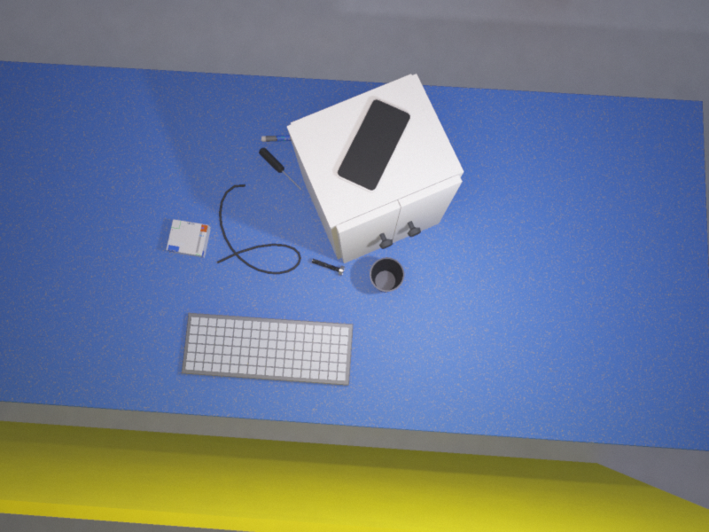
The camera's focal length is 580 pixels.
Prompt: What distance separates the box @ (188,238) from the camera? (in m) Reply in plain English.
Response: Around 1.26 metres.

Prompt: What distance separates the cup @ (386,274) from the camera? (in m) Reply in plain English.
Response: Around 1.27 metres.

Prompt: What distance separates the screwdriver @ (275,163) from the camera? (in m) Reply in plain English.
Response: Around 1.30 metres.

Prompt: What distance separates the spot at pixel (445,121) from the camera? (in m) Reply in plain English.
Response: Around 1.33 metres.

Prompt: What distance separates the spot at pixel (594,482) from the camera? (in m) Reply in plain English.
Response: Around 1.46 metres.

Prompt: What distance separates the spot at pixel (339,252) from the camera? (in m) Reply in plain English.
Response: Around 1.21 metres.

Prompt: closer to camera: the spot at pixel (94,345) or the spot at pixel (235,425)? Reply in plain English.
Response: The spot at pixel (94,345), I think.

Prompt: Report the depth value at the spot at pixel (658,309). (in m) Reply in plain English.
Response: I'd say 1.25 metres.

